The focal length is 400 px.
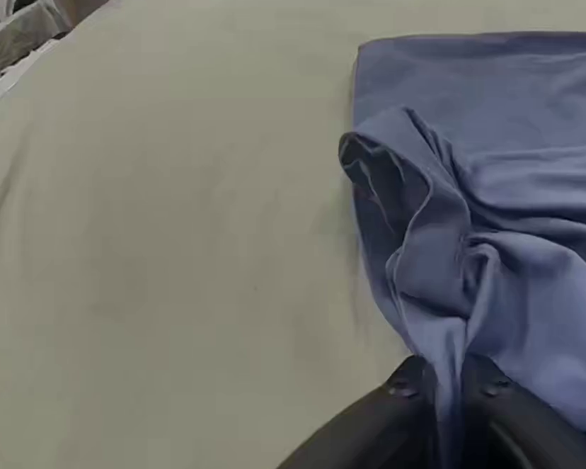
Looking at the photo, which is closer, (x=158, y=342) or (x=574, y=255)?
(x=574, y=255)

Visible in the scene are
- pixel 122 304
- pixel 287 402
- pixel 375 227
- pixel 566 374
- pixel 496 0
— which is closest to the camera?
pixel 566 374

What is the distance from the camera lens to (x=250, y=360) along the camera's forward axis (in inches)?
5.99

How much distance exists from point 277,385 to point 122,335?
0.085m

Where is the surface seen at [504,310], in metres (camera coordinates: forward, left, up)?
(0.114, -0.065, -0.026)

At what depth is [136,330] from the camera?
18.2cm

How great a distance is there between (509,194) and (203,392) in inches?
5.55

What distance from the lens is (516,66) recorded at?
18.9 centimetres

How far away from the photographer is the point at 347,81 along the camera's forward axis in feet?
0.845

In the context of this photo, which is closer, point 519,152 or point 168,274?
point 519,152

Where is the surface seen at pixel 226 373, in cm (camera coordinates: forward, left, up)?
(15.3, 2.8, -5.3)

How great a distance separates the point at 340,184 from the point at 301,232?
3.1 cm

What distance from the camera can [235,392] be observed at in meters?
0.146

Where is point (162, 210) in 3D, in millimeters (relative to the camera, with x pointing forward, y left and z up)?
(230, 76, 12)

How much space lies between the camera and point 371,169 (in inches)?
6.47

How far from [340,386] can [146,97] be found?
31.7cm

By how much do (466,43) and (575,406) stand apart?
8.84 inches

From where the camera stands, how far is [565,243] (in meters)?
0.120

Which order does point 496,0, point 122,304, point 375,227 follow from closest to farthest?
point 375,227 < point 122,304 < point 496,0

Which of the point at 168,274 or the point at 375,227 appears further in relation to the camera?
the point at 168,274

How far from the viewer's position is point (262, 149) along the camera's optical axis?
236mm

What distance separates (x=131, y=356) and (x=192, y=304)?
38 millimetres

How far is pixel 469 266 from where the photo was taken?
0.128m
